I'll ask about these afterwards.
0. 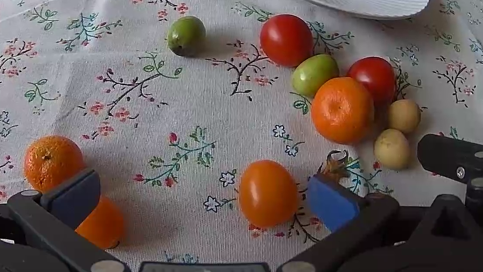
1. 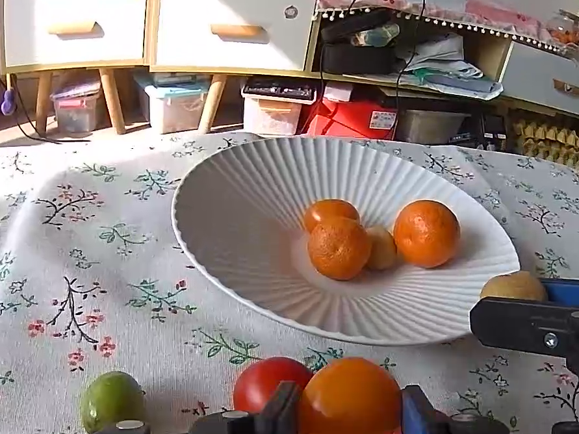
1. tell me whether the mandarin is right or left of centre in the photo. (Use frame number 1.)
Right.
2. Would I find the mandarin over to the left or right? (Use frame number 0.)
Left.
